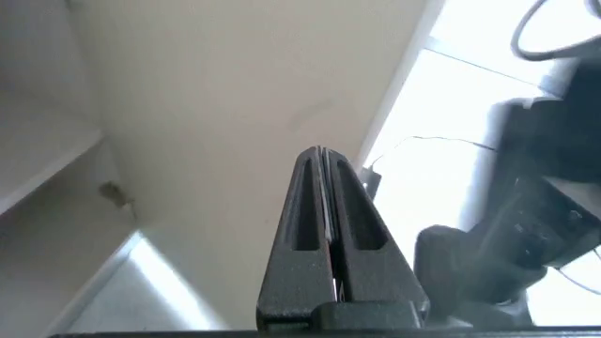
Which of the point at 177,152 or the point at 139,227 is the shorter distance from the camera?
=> point at 177,152
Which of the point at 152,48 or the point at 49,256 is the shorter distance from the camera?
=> point at 152,48
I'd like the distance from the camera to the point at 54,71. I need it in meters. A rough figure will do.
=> 0.46
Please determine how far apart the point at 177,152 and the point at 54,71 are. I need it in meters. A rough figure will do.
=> 0.22
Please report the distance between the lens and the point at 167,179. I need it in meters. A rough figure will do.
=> 0.53
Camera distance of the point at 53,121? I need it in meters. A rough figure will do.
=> 0.49
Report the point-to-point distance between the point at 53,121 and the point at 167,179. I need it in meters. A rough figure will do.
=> 0.20
